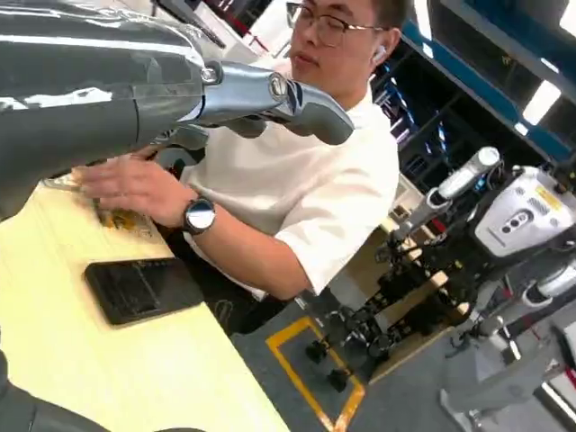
Relative to the camera, the surface at x=144, y=217 sits at a depth of 578 mm.
Ranking the surface at x=261, y=207 and the surface at x=555, y=175 by depth, the farther comes out as the surface at x=555, y=175.
The estimated depth of the surface at x=367, y=204 from the camera is 664 mm.
The camera's distance to the surface at x=316, y=247 comes out to 622 mm.
The distance between the lens and the surface at x=313, y=236 is 626 mm.
The z-distance from the camera to the surface at x=323, y=173 is 677 mm.
The surface at x=313, y=236 and the surface at x=367, y=204 are 111 mm apart.
